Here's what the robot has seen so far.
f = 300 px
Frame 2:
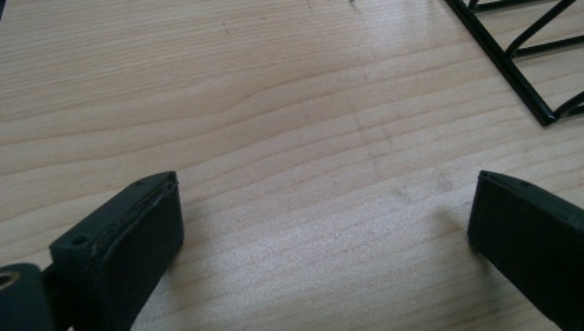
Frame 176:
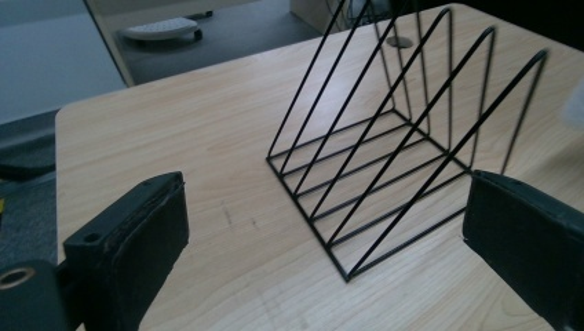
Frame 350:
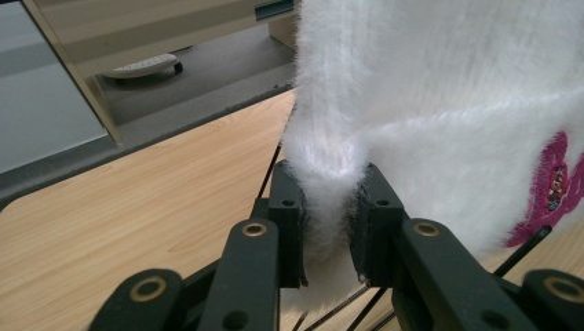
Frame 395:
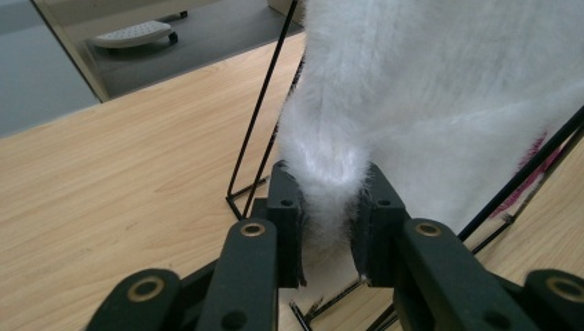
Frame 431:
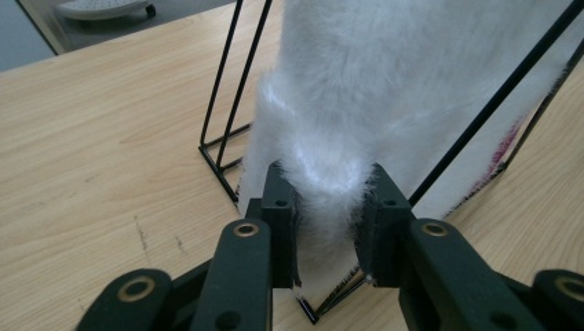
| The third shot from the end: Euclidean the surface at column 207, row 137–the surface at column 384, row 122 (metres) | 0.371 |
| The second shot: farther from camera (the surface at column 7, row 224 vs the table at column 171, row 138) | surface at column 7, row 224 |
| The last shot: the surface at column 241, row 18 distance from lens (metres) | 0.391 |
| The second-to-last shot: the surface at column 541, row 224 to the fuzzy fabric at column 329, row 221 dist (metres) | 0.255 |
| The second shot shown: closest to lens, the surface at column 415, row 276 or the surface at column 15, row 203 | surface at column 415, row 276 |
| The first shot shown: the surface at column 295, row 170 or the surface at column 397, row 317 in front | surface at column 397, row 317 |
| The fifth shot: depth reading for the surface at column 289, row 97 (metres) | 0.092 |
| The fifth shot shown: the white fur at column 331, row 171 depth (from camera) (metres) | 0.089 |
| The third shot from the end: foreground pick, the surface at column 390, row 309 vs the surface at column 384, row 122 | surface at column 384, row 122 |
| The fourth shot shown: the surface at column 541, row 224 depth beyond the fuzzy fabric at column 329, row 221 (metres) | 0.157 |
